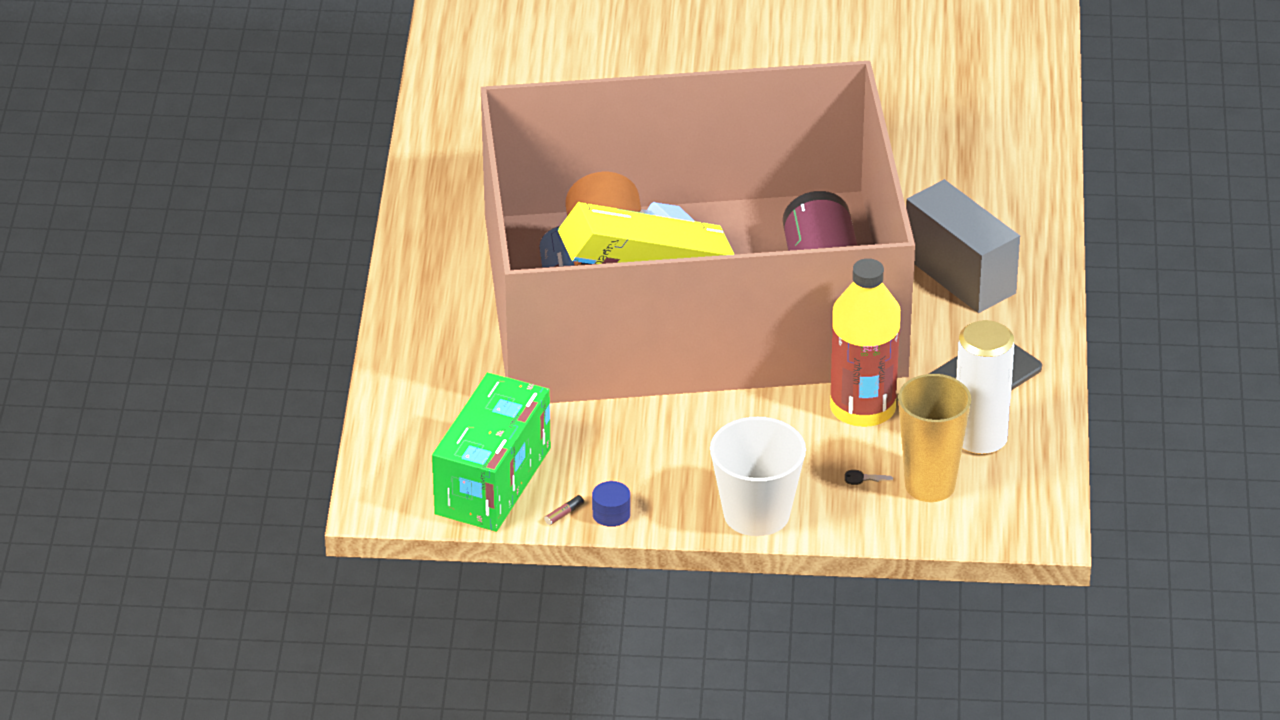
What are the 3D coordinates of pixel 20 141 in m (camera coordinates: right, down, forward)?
(-0.860, -0.303, 6.232)

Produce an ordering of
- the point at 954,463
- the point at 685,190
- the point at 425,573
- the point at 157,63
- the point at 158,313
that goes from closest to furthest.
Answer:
the point at 954,463, the point at 685,190, the point at 425,573, the point at 158,313, the point at 157,63

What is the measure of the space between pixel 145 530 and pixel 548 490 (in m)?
1.388

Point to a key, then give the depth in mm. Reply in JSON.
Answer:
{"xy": [861, 477], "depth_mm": 4361}

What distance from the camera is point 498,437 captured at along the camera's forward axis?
4.293 metres

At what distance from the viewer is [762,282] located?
437.7cm

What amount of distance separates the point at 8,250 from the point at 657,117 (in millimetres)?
1692

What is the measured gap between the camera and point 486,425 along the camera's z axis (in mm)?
4306

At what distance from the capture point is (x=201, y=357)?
5.884 metres

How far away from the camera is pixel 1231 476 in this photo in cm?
570.2

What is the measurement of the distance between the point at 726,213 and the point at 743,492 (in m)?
0.499

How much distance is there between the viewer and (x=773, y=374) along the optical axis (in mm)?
4456

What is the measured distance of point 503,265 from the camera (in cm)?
435.2

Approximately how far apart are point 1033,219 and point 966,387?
0.421 metres

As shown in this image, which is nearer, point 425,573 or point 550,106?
point 550,106

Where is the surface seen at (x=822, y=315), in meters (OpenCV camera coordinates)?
(0.179, -0.044, 4.412)

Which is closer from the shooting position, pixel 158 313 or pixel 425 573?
pixel 425 573

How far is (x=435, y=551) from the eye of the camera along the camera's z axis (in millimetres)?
4313
